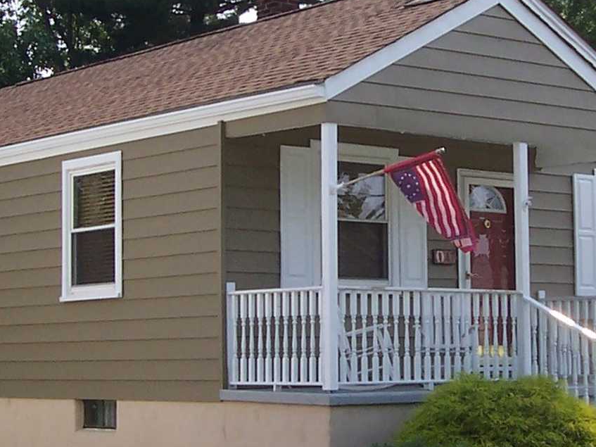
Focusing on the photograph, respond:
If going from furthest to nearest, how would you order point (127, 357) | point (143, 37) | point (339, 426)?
point (143, 37) > point (127, 357) > point (339, 426)

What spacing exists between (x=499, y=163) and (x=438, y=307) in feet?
12.0

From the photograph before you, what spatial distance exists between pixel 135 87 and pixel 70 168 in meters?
1.47

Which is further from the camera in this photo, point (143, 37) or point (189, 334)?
point (143, 37)

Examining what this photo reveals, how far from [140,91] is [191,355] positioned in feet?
11.4

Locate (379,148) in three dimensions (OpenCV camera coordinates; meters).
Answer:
(0.86, -0.79, 14.96)

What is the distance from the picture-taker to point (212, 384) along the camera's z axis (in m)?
13.3

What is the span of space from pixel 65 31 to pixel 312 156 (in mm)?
20092

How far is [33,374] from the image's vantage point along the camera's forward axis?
51.4 feet

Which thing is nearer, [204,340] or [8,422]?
[204,340]

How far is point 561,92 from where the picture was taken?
14.4 metres

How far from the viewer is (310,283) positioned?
564 inches

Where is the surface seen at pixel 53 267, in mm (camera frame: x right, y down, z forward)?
(-2650, 473, 15332)

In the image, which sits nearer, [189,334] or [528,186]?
[189,334]

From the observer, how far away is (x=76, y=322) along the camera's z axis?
15.1 m

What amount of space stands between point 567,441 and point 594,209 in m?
5.86

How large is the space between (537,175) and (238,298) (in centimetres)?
523

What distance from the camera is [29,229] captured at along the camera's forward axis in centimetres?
1571

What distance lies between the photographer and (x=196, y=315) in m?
13.5

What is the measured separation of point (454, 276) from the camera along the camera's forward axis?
52.2 ft

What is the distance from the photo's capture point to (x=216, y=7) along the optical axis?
32638mm

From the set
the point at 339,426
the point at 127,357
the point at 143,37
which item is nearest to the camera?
the point at 339,426

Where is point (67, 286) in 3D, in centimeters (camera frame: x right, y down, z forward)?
(-247, 67, 1513)
